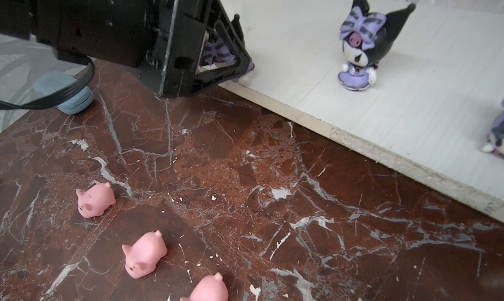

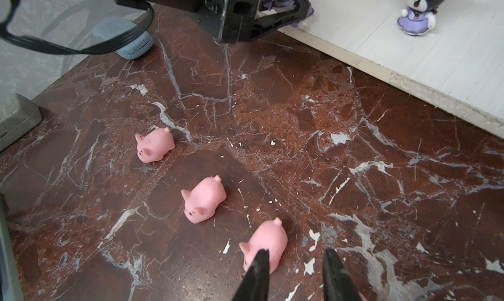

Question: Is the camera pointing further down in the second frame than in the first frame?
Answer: yes

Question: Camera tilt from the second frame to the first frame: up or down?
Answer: up

